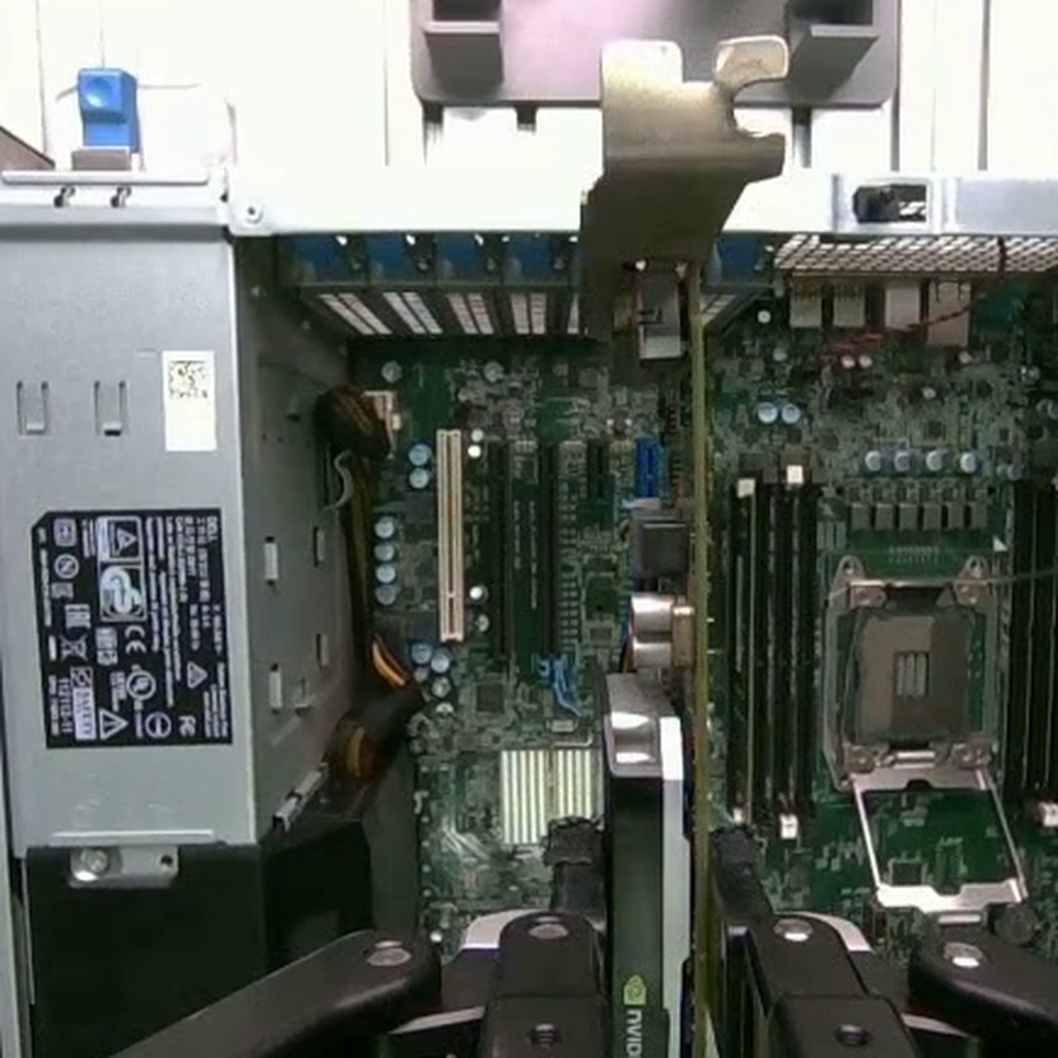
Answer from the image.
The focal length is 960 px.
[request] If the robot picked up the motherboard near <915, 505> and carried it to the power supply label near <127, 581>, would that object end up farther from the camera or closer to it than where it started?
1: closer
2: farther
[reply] 1
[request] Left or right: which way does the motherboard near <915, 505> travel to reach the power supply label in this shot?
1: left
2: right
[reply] 1
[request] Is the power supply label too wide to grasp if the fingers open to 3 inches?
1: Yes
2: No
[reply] 2
